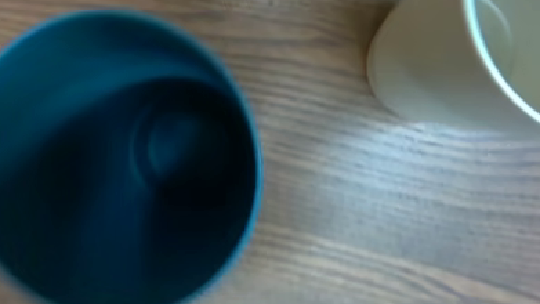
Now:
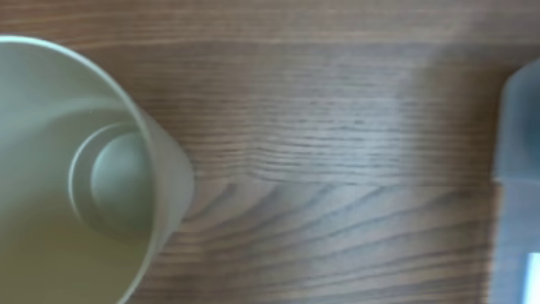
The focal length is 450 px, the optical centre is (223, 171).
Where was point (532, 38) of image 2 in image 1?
out of view
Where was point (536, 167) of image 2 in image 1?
out of view
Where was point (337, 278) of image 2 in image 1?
out of view
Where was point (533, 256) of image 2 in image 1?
out of view
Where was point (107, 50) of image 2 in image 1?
out of view
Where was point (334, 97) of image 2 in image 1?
out of view
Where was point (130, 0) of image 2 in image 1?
out of view
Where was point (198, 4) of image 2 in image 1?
out of view
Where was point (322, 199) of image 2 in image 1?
out of view
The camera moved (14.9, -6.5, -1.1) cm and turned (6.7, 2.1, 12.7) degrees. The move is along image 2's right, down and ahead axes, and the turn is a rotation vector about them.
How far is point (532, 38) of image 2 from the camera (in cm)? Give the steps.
Same point in image 1: out of view, so can't triangulate
Depth ≈ 27.3 cm
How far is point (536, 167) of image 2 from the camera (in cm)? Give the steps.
Same point in image 1: out of view, so can't triangulate
Depth ≈ 27.2 cm
